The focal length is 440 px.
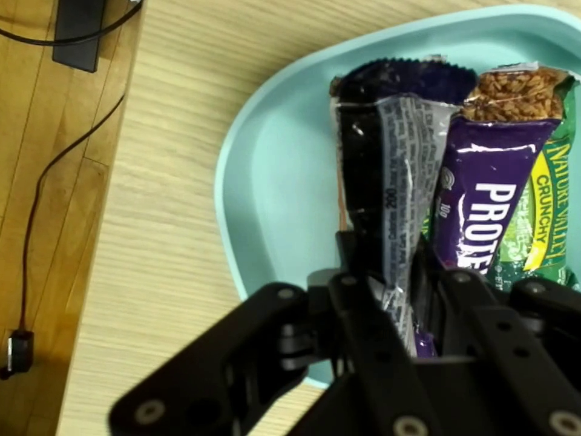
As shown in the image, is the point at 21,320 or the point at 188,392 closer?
the point at 188,392

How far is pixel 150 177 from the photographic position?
0.210 m

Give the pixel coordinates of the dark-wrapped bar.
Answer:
[371,163]

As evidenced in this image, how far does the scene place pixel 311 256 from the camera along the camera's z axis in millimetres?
239

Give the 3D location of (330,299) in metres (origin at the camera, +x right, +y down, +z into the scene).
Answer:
(0.011, 0.022, 0.120)

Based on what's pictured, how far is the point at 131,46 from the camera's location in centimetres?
84.5

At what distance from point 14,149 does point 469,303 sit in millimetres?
1022

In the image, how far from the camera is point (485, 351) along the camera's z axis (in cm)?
9.0

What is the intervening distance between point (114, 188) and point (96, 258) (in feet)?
0.134

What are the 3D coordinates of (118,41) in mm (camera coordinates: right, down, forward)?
(-325, -334, 840)

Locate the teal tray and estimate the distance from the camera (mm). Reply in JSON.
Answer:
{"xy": [287, 200], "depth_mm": 222}

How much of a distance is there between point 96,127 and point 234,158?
82.4 cm

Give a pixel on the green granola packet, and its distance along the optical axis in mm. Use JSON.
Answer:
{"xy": [553, 206], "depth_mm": 205}

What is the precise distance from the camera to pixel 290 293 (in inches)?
4.79

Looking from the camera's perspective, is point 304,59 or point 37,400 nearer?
point 304,59

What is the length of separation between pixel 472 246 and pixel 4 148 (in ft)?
3.241

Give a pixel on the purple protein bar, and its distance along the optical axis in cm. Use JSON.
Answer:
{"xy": [480, 200], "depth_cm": 18.8}

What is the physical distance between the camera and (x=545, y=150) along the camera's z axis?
0.193 metres

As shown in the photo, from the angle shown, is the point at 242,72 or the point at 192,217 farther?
the point at 192,217

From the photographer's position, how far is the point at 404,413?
0.233ft

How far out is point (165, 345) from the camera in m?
0.255
